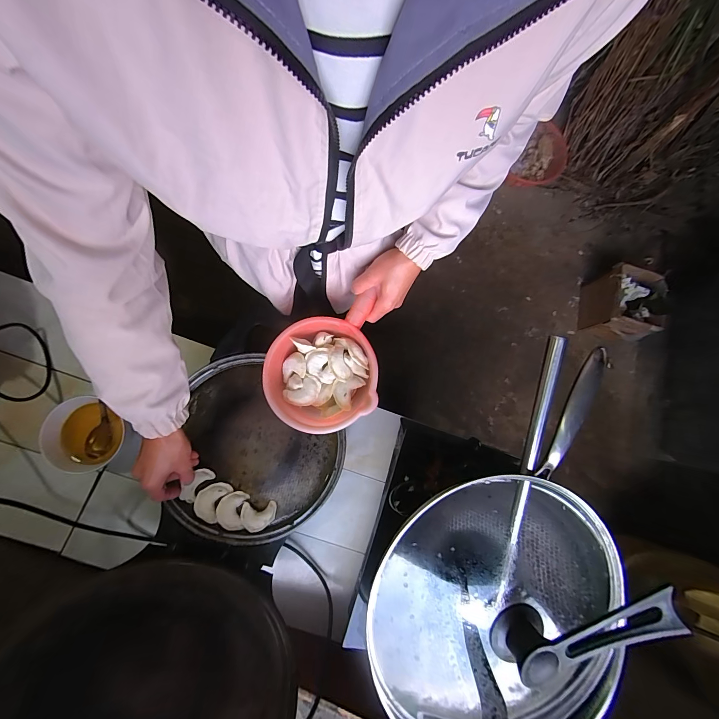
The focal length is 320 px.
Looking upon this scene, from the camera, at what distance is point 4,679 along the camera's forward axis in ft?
1.018

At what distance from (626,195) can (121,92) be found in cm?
207.8

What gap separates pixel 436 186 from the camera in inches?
10.91

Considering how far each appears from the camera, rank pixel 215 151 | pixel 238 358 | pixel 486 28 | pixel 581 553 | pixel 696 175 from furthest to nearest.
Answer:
1. pixel 696 175
2. pixel 238 358
3. pixel 581 553
4. pixel 215 151
5. pixel 486 28

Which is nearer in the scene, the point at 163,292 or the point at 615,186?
the point at 163,292

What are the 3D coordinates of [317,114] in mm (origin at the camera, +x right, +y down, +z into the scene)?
(-28, -164, 213)

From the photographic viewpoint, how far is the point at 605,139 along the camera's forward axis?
1.556m

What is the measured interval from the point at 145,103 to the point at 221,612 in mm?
561

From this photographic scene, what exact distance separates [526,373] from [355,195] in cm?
144.5

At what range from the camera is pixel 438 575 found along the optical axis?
0.375 meters

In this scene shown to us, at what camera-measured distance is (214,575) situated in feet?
1.598

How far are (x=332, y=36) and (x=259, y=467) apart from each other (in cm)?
57.6

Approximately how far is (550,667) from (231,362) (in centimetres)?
60.7

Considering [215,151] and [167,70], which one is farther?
[215,151]

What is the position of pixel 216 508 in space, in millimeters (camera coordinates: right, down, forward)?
(-245, 256, 549)

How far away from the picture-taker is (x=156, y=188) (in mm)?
244

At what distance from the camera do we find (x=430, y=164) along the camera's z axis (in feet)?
0.844

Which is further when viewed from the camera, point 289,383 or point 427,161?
point 289,383

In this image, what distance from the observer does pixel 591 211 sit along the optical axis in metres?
1.606

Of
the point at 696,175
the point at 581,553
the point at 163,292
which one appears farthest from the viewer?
the point at 696,175

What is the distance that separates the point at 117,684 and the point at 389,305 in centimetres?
53.7

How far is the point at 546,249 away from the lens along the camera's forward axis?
5.220 feet

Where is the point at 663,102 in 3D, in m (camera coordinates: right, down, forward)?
(1.330, -1.122, 1.396)
